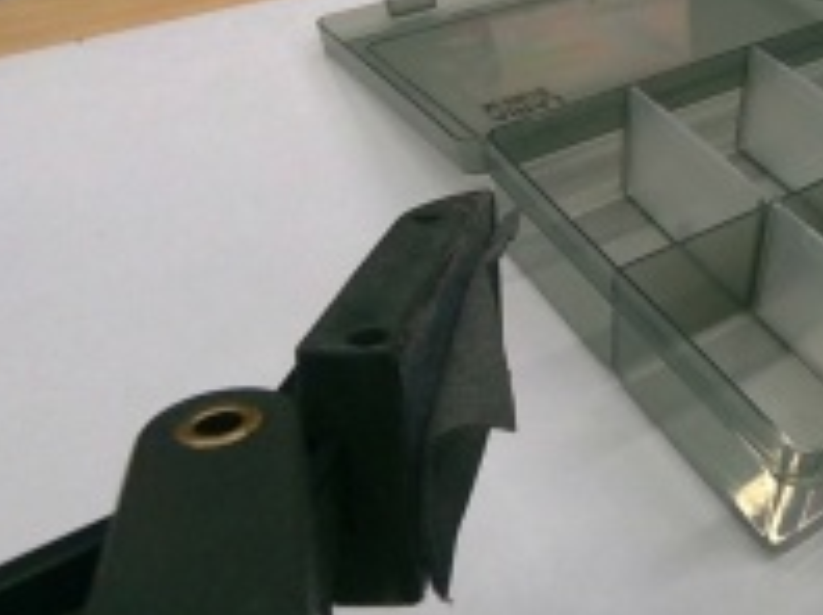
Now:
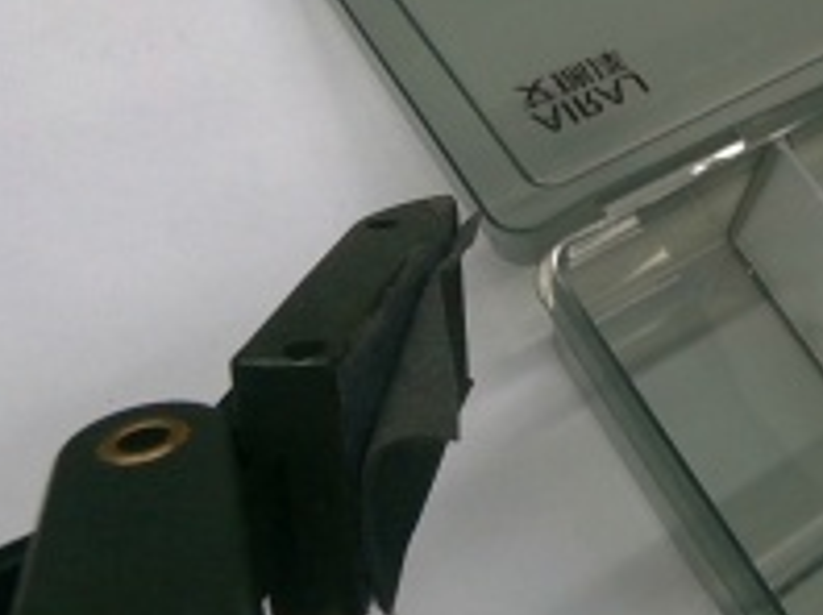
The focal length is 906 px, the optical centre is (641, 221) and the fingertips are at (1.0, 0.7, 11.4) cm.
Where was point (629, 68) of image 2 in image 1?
[553, 93]
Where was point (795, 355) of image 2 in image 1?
[672, 251]
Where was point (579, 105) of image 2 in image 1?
[519, 110]
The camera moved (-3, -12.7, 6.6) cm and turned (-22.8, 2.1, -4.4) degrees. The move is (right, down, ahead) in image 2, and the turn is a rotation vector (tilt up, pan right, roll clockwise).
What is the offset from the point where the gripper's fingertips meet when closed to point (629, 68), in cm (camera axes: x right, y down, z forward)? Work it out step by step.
In image 1: (553, 93)
Lens distortion: small
Without the rotation = (553, 93) rotated by (22.8, -2.1, 4.4) degrees = (530, -331)
Disparity in y = -331 - 68 = -399 px
Pixels from centre = -331 - 221 = -552 px
Depth = (focal length * move down - pixels from centre * move ahead) / disparity = (906 * (-12.7) - (-552) * 6.6) / (-399) = (-11506.2 - (-3643.2)) / (-399) = -7863 / (-399) = 19.7 cm
Right of the camera = (x - centre x) * depth / focal length = (629 - 641) * 19.7 / 906 = -0.3 cm
Down from the camera = (y - centre y) * depth / focal length = (68 - 221) * 19.7 / 906 = -3.3 cm
From the fingertips = (right, down, depth) - fingertips = (-0.3, -3.3, 19.7) - (1.0, 0.7, 11.4) = (-1.3, -4.0, 8.3) cm
Between the fingers? no
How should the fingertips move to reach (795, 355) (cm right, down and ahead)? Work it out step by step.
In image 1: (672, 251)
Lens distortion: small
Without the rotation = (672, 251) rotated by (22.8, -2.1, 4.4) degrees = (651, -123)
Disparity in y = -123 - 355 = -478 px
Pixels from centre = -123 - 221 = -344 px
Depth = (focal length * move down - pixels from centre * move ahead) / disparity = (906 * (-12.7) - (-344) * 6.6) / (-478) = (-11506.2 - (-2270.4)) / (-478) = -9235.8 / (-478) = 19.3 cm
Right of the camera = (x - centre x) * depth / focal length = (795 - 641) * 19.3 / 906 = 3.3 cm
Down from the camera = (y - centre y) * depth / focal length = (355 - 221) * 19.3 / 906 = 2.9 cm
From the fingertips = (right, down, depth) - fingertips = (3.3, 2.9, 19.3) - (1.0, 0.7, 11.4) = (2.3, 2.2, 7.9) cm
Between the fingers? no
